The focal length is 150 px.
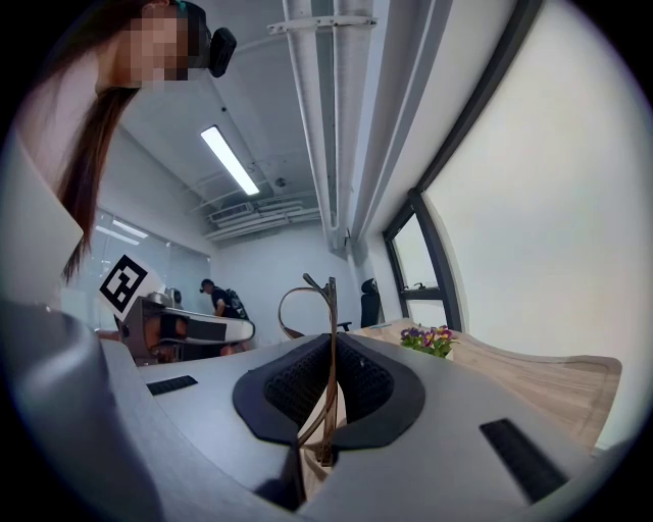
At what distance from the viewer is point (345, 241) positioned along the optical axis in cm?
272.9

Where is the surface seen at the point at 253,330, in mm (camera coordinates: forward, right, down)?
(167, -97, 88)

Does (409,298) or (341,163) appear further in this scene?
(409,298)

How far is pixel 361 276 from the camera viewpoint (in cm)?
264.8

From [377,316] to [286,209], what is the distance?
2.499 metres

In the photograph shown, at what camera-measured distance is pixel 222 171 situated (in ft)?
7.061

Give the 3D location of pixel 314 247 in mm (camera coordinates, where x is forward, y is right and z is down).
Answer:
(3180, -369, -258)

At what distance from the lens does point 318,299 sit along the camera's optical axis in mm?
2927

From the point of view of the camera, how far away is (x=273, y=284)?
9.902 feet

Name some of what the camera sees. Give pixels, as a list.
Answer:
- glasses [333, 309]

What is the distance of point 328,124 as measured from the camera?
1.713 metres

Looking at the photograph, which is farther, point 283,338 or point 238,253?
point 238,253

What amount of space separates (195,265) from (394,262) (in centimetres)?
369.4

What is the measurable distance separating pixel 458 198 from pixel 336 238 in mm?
1940

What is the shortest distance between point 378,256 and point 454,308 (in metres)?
1.200

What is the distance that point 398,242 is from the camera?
5.932 ft

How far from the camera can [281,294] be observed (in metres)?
2.969
